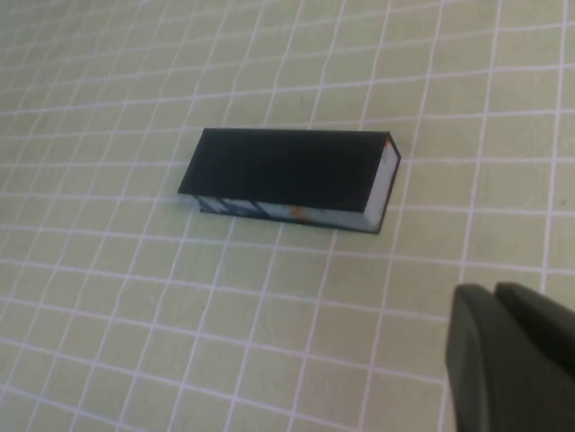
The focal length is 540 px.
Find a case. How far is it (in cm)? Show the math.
Position in the image: (287, 167)
Endpoints: (192, 159), (392, 184)
Span in the image = √((392 − 192)² + (184 − 159)²) = 202 px
True span ≈ 17.4 cm
Distance = focal length × true span ÷ span in the image = 540 × 17.4 ÷ 202 = 46.5 cm
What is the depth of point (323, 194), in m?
0.399
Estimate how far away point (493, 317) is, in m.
0.095
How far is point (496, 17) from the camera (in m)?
0.450
